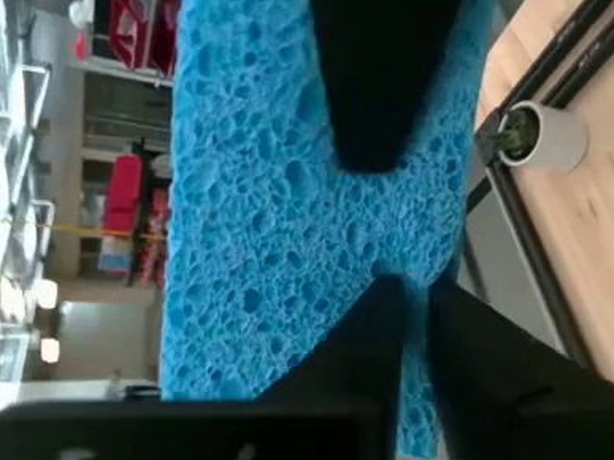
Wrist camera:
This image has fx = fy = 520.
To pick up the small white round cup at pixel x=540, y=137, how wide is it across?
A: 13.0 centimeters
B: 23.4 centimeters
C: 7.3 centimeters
C
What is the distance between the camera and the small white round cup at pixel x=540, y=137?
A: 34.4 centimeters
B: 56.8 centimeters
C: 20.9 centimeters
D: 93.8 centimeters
B
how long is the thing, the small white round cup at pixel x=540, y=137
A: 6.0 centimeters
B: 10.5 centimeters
B
